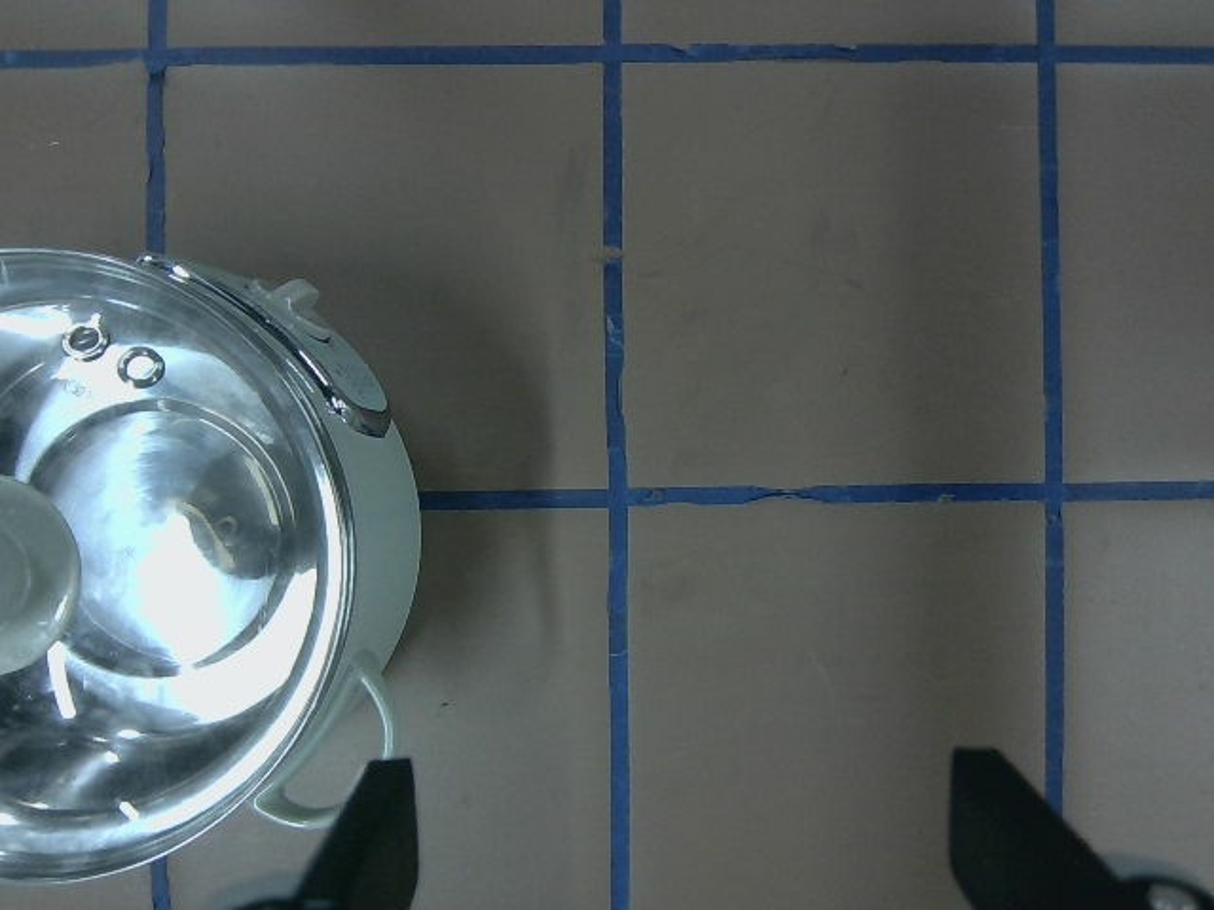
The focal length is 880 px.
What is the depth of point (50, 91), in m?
0.465
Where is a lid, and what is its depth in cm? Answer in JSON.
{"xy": [175, 531], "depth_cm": 40.2}
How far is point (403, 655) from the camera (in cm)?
47.0
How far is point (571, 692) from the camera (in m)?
0.472
